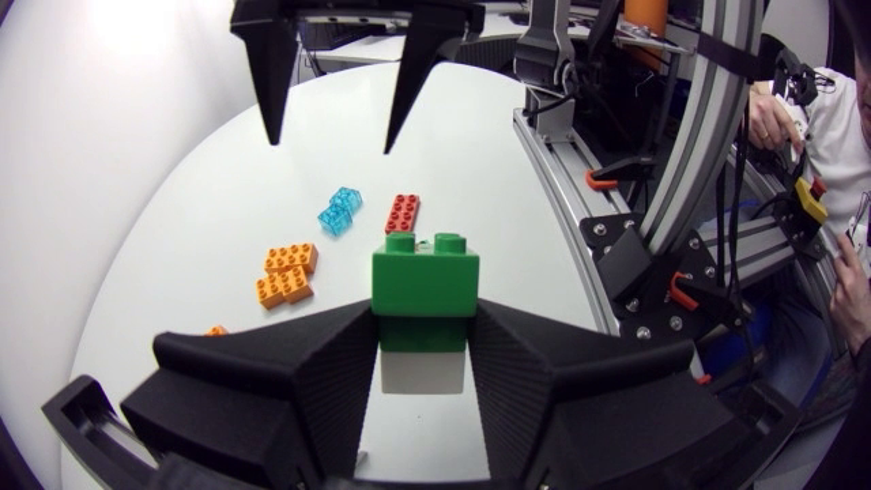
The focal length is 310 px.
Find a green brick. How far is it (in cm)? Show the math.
Position in the image: (425, 278)
Endpoints: (373, 274), (478, 274)
Apparent size = 478 - 373 = 105 px
True size: about 3.2 cm
Distance from the camera = focal length * true size / apparent size = 310 * 3.2 / 105 = 9.4 cm
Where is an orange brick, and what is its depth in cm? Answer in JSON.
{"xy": [270, 298], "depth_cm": 31.0}
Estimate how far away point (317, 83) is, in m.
0.864
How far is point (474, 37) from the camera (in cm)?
16.3
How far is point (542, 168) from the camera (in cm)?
39.6
